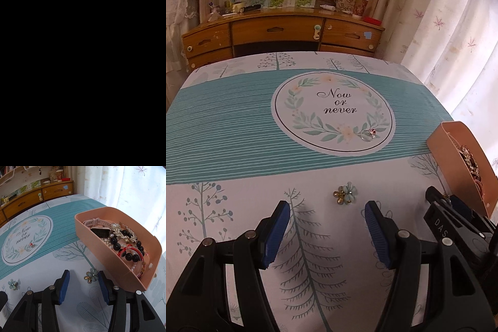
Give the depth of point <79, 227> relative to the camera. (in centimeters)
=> about 13.7 centimeters
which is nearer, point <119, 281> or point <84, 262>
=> point <119, 281>
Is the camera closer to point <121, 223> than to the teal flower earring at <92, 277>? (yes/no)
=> no
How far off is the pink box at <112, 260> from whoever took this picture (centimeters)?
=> about 10.1 centimeters
